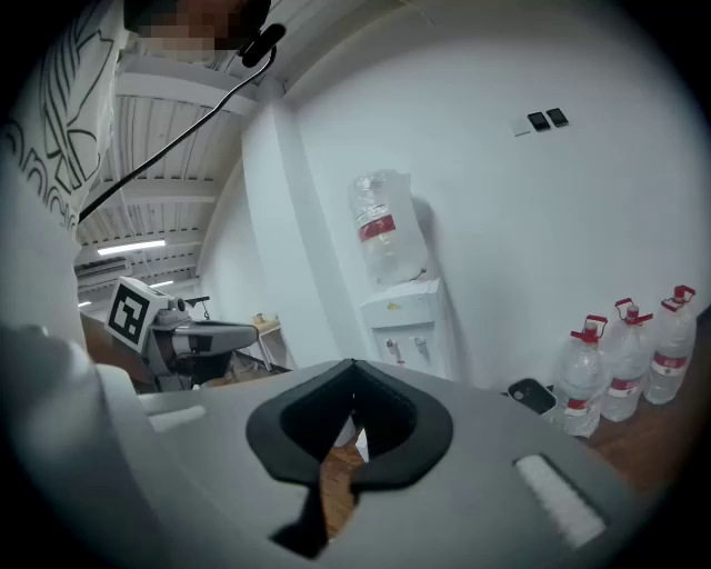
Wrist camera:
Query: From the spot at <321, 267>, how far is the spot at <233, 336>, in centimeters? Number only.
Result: 77.6
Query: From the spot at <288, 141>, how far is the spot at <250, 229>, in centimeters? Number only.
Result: 103.0
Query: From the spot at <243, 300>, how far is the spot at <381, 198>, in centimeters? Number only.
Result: 221.8
